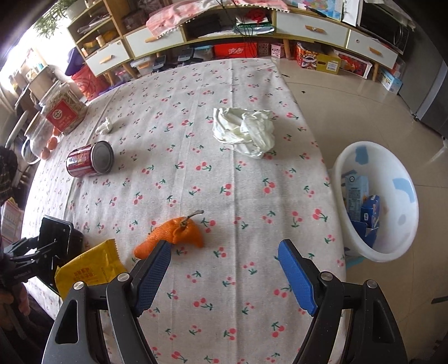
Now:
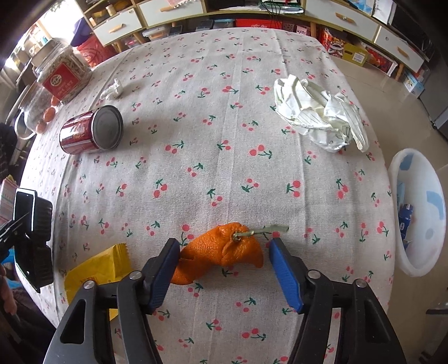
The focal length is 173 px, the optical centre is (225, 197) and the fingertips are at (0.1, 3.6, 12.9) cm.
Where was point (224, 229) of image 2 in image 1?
[176, 220]
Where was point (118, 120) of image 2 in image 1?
[109, 152]
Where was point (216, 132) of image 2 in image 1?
[174, 156]
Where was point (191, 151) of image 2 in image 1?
[158, 171]
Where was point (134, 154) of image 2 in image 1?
[121, 176]
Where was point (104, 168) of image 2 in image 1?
[101, 187]
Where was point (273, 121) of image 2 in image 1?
[214, 143]
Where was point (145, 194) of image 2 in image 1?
[128, 203]
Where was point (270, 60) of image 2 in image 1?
[221, 92]
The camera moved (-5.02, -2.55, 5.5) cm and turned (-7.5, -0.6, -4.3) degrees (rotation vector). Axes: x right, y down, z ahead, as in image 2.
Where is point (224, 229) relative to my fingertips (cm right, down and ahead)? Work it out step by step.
In image 1: (176, 220)
Lens distortion: too large to triangulate
Estimated depth ~ 11.6 cm
Right of the camera = (x - centre x) * depth / focal length = (224 - 225) * 11.6 / 173 = -0.1 cm
Down from the camera = (y - centre y) * depth / focal length = (229 - 197) * 11.6 / 173 = 2.1 cm
Offset = (right, down, depth) - fingertips = (-0.1, 2.1, 11.6) - (0.1, 3.6, 12.9) = (-0.2, -1.5, -1.3) cm
If I closed now, would that point be between the fingertips? maybe
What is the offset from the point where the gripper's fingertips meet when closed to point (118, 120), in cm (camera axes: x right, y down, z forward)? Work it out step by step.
In image 1: (109, 152)
Lens distortion: too large to triangulate
Estimated depth ~ 15.7 cm
Right of the camera ~ -12.4 cm
Down from the camera ~ -8.9 cm
Offset = (right, down, depth) - fingertips = (-12.4, -8.9, 15.7) - (0.1, 3.6, 12.9) = (-12.5, -12.5, 2.8) cm
If I closed now, would that point be between the fingertips? no
